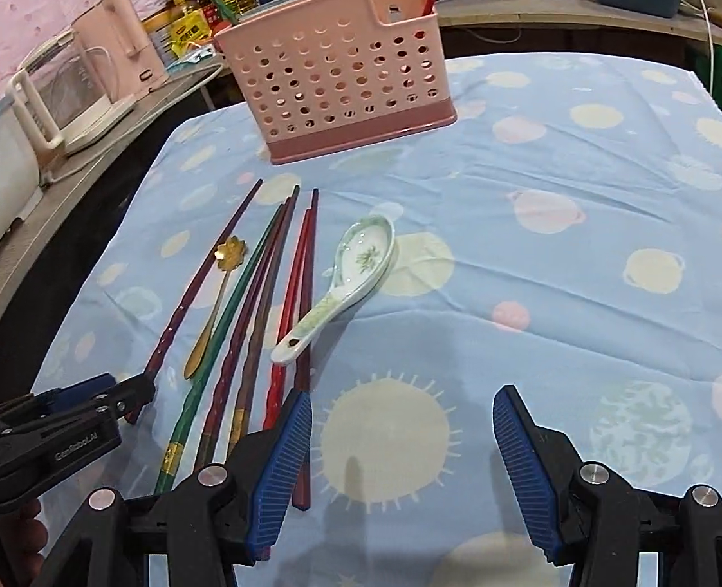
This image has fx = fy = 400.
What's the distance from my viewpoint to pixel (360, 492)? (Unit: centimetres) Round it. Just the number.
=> 16
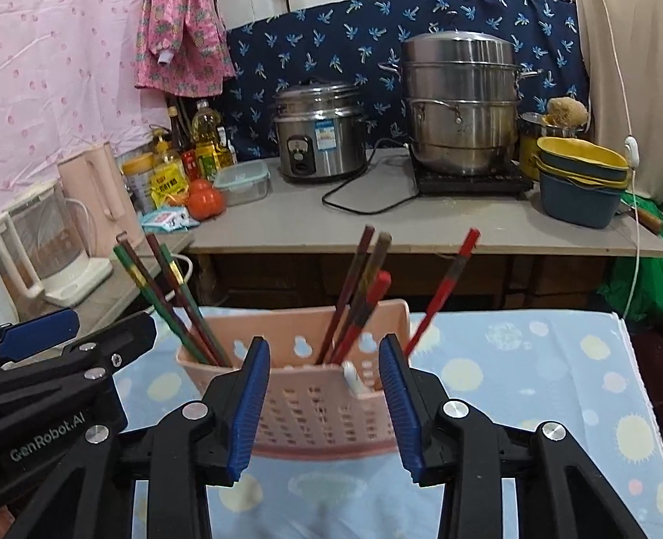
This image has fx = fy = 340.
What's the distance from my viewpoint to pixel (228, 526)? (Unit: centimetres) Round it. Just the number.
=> 24
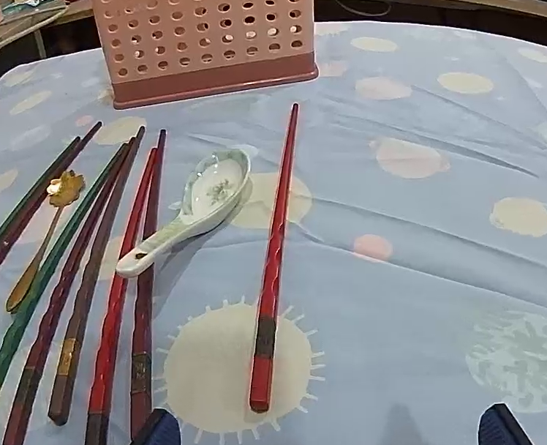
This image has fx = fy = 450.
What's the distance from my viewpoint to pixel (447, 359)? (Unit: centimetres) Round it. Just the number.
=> 17
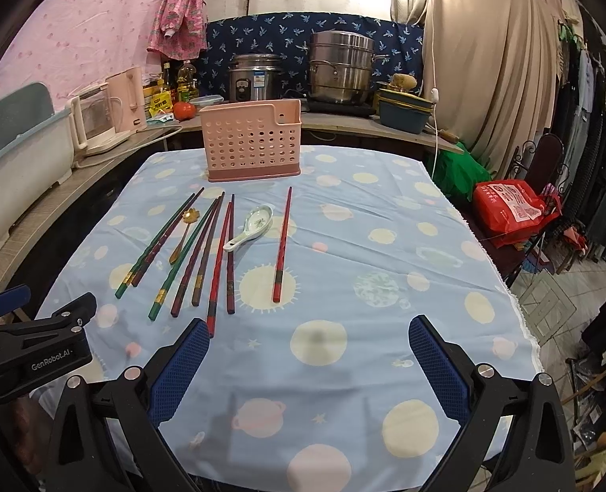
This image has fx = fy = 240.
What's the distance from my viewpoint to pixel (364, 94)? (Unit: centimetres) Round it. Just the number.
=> 87
